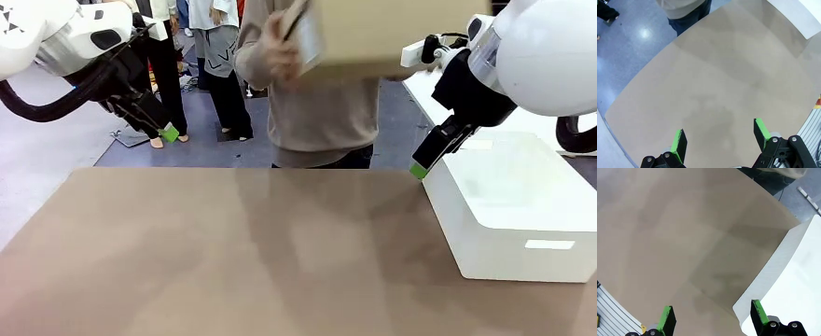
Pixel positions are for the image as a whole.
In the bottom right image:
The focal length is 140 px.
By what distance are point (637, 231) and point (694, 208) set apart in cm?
20.2

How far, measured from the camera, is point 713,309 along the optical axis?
1.278 ft

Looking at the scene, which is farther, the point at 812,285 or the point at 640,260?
the point at 640,260

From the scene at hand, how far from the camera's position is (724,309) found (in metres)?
0.39

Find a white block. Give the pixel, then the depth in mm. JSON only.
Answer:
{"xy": [801, 276], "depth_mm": 302}

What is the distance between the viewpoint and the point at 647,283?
0.42 metres

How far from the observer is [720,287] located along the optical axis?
15.43 inches

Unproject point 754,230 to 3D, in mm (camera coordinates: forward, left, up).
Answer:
(392, -126, 61)

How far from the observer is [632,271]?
429mm

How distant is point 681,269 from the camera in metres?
0.41

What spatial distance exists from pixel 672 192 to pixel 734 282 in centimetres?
33.2

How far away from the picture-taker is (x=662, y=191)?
1.421 ft

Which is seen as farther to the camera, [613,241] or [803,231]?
[613,241]

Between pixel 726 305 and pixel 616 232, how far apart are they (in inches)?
17.61

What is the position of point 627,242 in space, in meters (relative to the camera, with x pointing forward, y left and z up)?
(0.438, 0.277, 0.035)

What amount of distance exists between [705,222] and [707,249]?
0.252 ft

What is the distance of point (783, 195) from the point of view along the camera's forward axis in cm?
105.0
